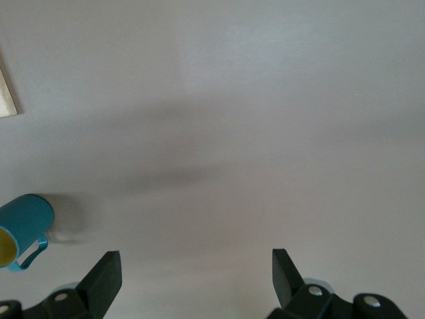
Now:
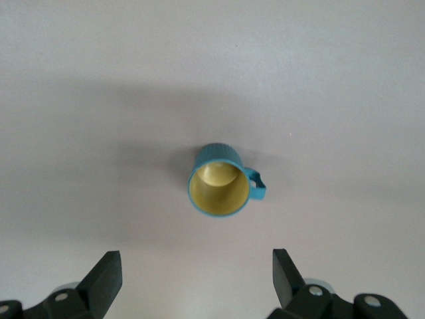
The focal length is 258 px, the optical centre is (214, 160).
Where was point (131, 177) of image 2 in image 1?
[219, 181]
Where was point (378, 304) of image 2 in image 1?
on the gripper
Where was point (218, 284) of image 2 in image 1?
[324, 261]
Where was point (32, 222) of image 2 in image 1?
[139, 250]
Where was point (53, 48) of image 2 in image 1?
[124, 85]
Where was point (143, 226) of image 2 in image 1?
[240, 224]
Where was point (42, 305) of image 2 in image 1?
on the gripper
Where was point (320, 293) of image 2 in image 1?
on the gripper
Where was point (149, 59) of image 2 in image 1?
[212, 67]
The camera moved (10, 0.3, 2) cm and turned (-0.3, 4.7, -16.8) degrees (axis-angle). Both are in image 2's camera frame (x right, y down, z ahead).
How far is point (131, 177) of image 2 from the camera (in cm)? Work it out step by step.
Match in image 1: (219, 181)
Lens distortion: small
Without the rotation = (219, 181) rotated by (0.3, -4.7, 16.8) degrees = (192, 177)
Shift in x = 192 - 131 = 61 px
Pixels from centre = 192 - 214 = -22 px
Depth = (focal length * move right - pixels from centre * move ahead) / shift = (258 * 10 - (-22) * 2) / 61 = (2580 - (-44)) / 61 = 2624 / 61 = 43.0 cm
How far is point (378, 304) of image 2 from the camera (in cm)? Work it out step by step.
Match in image 1: it moves with the camera, so can't triangulate
Depth by eye ~ 9.2 cm
